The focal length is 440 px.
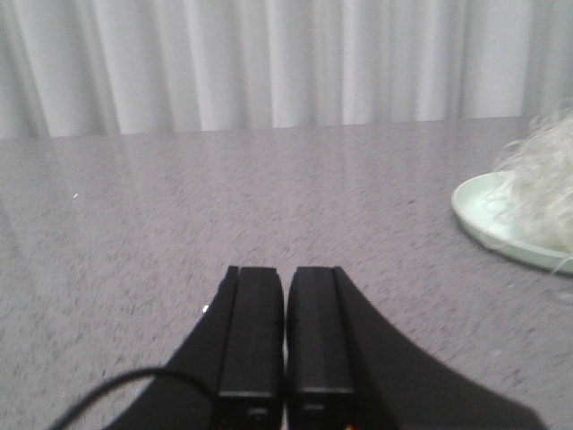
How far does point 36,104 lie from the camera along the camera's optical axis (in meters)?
0.82

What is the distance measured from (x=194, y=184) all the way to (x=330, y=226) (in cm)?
21.2

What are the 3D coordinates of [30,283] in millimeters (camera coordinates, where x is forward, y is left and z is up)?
(371, 215, -74)

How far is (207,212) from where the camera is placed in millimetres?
478

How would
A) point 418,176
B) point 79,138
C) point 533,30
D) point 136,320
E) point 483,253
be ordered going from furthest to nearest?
1. point 79,138
2. point 533,30
3. point 418,176
4. point 483,253
5. point 136,320

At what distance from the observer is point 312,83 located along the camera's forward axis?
79.4 cm

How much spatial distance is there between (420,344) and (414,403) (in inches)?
9.17

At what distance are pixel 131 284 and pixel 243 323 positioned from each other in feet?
0.98

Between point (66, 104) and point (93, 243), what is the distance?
495 mm

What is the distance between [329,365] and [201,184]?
0.49 meters

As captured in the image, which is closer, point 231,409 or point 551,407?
point 231,409

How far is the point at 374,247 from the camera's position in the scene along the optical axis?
1.275ft

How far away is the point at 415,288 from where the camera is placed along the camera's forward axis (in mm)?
330

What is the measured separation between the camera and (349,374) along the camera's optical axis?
79 mm

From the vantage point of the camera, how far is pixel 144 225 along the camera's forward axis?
46.0 centimetres

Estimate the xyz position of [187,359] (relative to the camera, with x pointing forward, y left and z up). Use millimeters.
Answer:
(77, 17, -29)

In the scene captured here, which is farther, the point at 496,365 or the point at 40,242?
the point at 40,242

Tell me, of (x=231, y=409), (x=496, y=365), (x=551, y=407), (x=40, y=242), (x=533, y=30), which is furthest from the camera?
(x=533, y=30)

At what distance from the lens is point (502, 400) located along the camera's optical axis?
0.06m

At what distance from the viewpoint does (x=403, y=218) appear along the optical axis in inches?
17.24

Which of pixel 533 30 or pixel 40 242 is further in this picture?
pixel 533 30

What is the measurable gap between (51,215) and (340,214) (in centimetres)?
32.5

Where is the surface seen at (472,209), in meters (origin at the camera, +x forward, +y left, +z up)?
(0.433, -0.182, -0.014)
